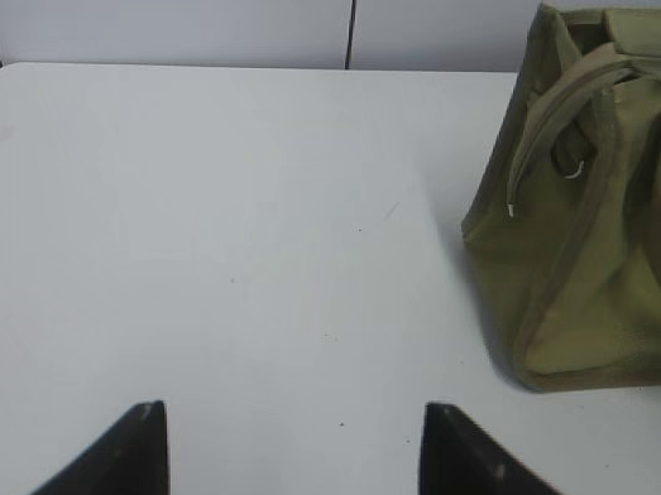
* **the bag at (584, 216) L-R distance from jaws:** Right 16cm
